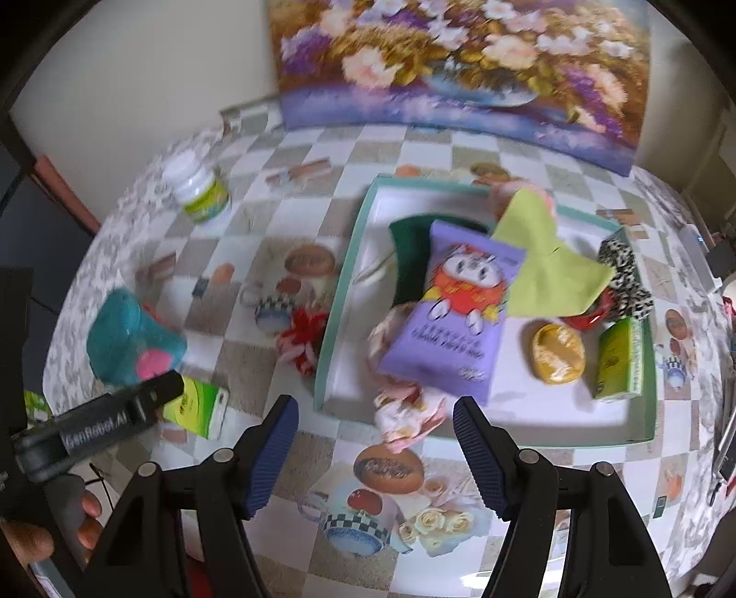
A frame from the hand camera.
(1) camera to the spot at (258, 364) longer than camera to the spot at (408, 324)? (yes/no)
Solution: Yes.
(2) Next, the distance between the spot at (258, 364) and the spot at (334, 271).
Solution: Approximately 11.0 centimeters.
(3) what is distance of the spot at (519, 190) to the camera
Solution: Approximately 13.5 centimeters.
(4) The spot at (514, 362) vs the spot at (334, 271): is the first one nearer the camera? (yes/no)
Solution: Yes.
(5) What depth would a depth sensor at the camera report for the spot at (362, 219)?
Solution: Approximately 24.9 centimeters.
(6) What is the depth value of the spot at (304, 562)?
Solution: Approximately 16.4 centimeters.
